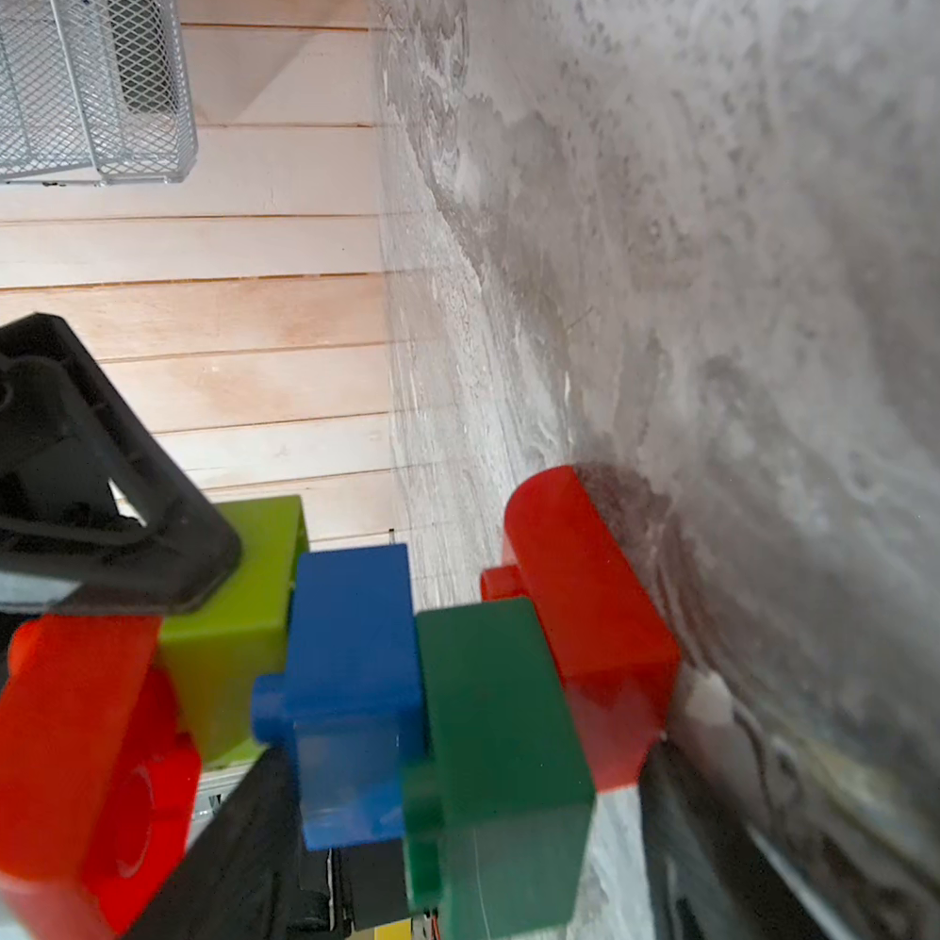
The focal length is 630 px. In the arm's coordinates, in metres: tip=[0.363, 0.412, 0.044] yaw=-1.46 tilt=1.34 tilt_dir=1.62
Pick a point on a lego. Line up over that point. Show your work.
Lego: pixel (338, 709)
Going straight down, the gripper lands at: (480, 781)
Offset right in the picture: about 0.000 m
Offset up in the picture: about 0.018 m
Picture right, in the arm's axes = (cos(yaw), sin(yaw)) = (cos(-1.46), sin(-1.46)) = (0.111, -0.994)
Picture up, in the arm's axes = (-sin(yaw), cos(yaw)) = (0.994, 0.111)
Move = offset right * picture right + offset up * picture up = 0.000 * (0.111, -0.994) + 0.018 * (0.994, 0.111) = (0.018, 0.002) m
Target = tip + move = (0.363, 0.412) + (0.018, 0.002) = (0.381, 0.414) m
Length of the move = sqrt(0.018^2 + 0.002^2) = 0.018 m
Lined up before the move (within 0.02 m)? 0.018 < 0.02, so yes
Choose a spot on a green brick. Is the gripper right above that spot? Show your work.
Green brick: pixel (502, 784)
Going straight down, the gripper lands at: (480, 781)
Offset right in the picture: about 0.013 m
Offset up in the picture: about 0.015 m
Picture right, in the arm's axes = (cos(yaw), sin(yaw)) = (cos(-1.46), sin(-1.46)) = (0.111, -0.994)
Picture up, in the arm's axes = (-sin(yaw), cos(yaw)) = (0.994, 0.111)
Move = offset right * picture right + offset up * picture up = 0.013 * (0.111, -0.994) + 0.015 * (0.994, 0.111) = (0.016, -0.011) m
Target = tip + move = (0.363, 0.412) + (0.016, -0.011) = (0.379, 0.401) m
Length of the move = sqrt(0.016^2 + (-0.011)^2) = 0.019 m
Lined up (within 0.02 m)? 0.019 < 0.02, so yes
